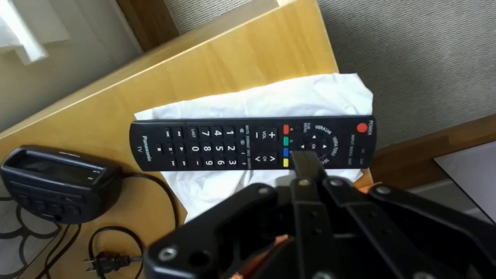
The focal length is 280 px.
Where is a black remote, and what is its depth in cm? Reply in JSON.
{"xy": [235, 143], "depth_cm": 25.0}
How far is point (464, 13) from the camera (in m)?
0.864
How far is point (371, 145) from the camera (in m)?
0.235
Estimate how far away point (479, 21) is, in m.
0.871
